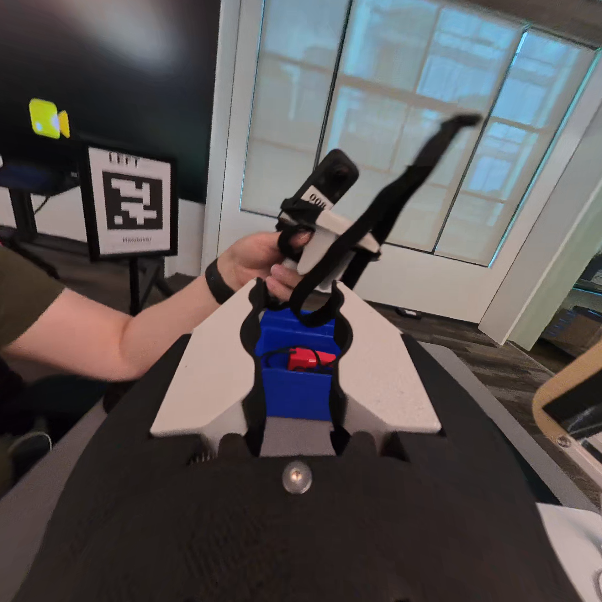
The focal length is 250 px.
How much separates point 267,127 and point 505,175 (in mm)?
2514

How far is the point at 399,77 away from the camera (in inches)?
92.21

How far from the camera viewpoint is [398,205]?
165mm

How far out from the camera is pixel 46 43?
106.9 centimetres

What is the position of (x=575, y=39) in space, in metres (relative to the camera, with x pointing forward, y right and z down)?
(2.215, 2.410, -2.289)

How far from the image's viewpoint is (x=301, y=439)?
1.242 ft

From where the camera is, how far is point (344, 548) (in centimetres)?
4.1

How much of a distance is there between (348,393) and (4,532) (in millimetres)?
369

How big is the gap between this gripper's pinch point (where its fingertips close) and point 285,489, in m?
0.12

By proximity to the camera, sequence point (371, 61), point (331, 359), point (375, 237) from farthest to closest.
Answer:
1. point (371, 61)
2. point (331, 359)
3. point (375, 237)

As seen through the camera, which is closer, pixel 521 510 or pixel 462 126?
pixel 521 510

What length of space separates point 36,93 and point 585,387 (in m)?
2.03

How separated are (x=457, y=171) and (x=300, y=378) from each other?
10.382 ft

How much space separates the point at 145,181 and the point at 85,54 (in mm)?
940

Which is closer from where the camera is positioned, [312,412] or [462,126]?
[462,126]

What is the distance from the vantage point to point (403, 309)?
9.885 feet

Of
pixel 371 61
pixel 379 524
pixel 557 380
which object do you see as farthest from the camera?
pixel 371 61

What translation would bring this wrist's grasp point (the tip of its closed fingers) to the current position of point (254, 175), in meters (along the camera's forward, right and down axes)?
(2.496, -0.484, -1.304)

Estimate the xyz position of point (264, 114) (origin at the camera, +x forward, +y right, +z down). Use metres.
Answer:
(2.453, -0.355, -1.807)

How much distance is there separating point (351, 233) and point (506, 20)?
11.677 feet

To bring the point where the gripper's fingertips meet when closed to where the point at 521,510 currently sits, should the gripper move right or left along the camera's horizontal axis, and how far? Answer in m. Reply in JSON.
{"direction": "right", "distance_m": 0.044}

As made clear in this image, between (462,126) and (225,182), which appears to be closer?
(462,126)

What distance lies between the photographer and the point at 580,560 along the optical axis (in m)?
0.30

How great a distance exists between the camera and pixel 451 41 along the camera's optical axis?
7.346 ft

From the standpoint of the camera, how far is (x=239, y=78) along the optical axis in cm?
228.6

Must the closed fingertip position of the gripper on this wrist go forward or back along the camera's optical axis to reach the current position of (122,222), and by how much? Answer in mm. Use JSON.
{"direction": "forward", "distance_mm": 553}

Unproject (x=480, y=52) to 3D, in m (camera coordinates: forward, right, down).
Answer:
(2.268, 1.612, -2.235)
